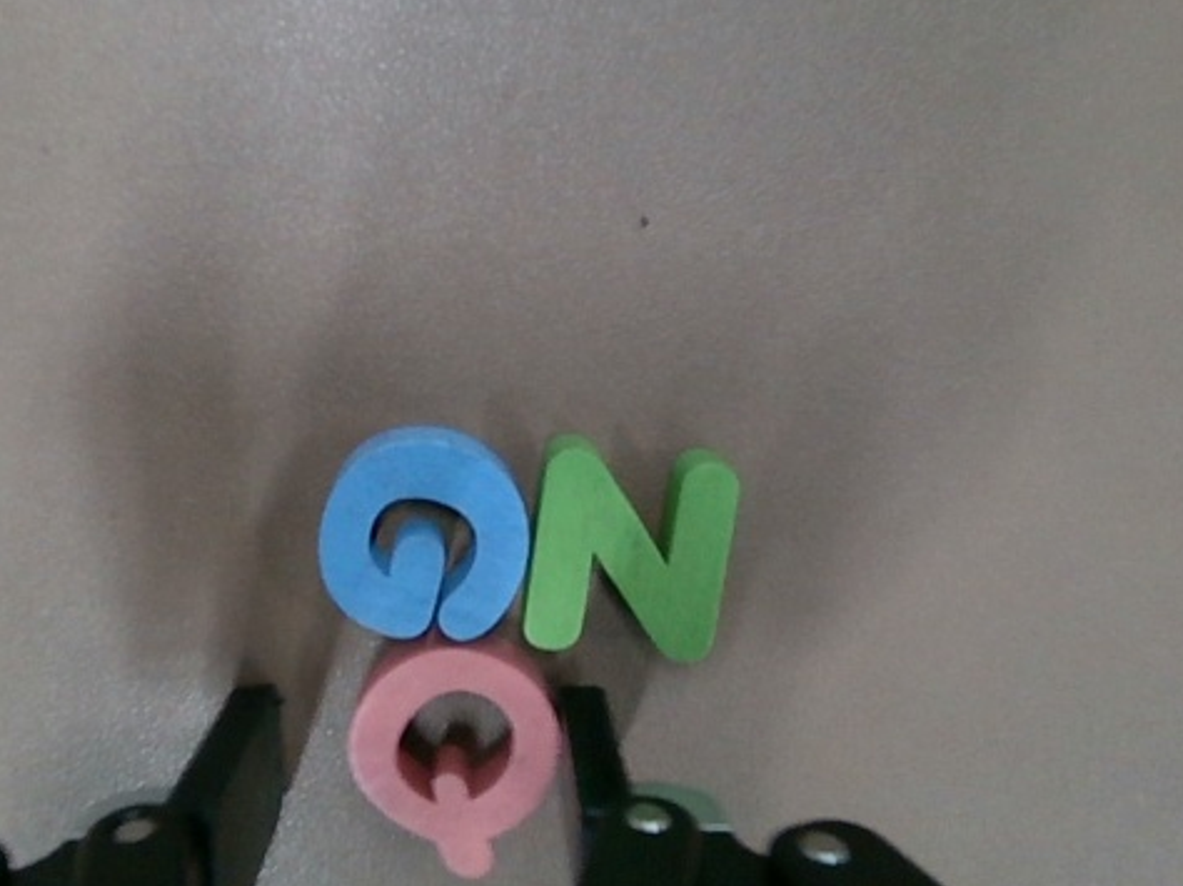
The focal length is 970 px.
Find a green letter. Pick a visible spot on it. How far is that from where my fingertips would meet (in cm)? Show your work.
Where the fingertips would meet: at (418, 735), depth ≈ 16.4 cm
Green letter: at (667, 580), depth ≈ 14.4 cm
Forward = object depth - fingertip depth = 14.4 - 16.4 = -2.0 cm
Right of the fingertips ≈ 3.8 cm
Down from the fingertips ≈ -3.0 cm
Distance = √(forward² + right² + down²) = √((-2.0)² + 3.8² + (-3.0)²) = 5.2 cm
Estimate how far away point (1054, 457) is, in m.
0.15
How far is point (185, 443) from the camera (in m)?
0.15
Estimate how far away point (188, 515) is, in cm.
14.9
